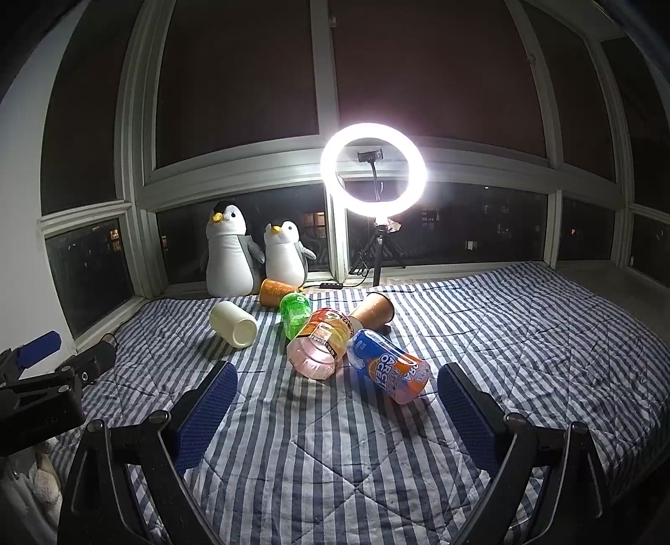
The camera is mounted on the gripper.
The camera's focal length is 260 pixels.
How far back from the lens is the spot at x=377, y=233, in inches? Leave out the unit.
29.1
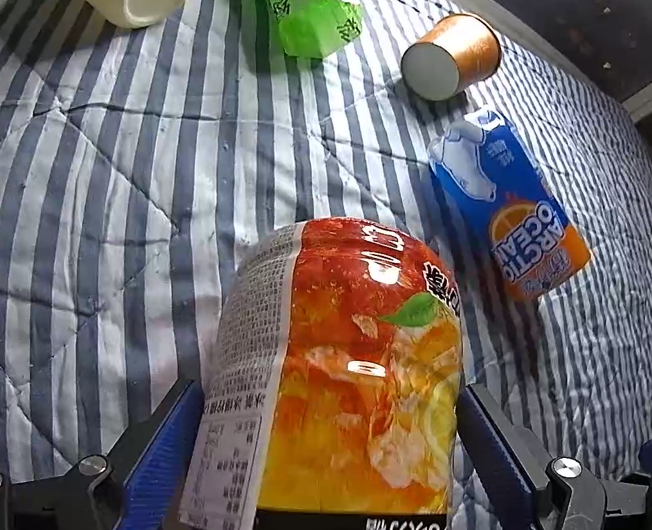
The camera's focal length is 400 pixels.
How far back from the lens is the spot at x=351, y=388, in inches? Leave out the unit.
3.6
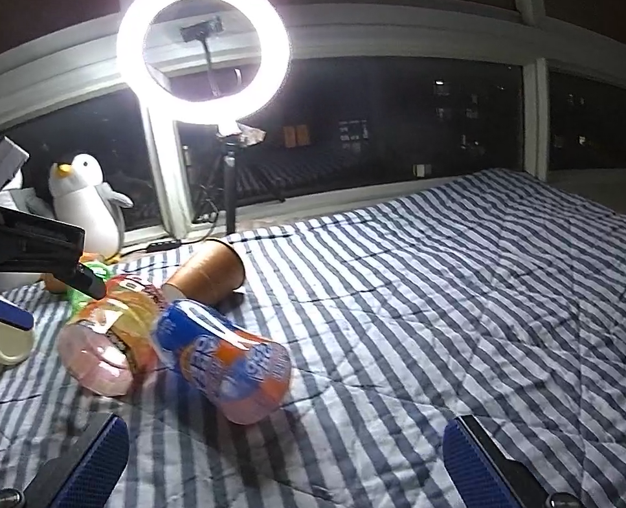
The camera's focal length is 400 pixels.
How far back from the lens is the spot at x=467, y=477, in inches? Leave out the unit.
3.6
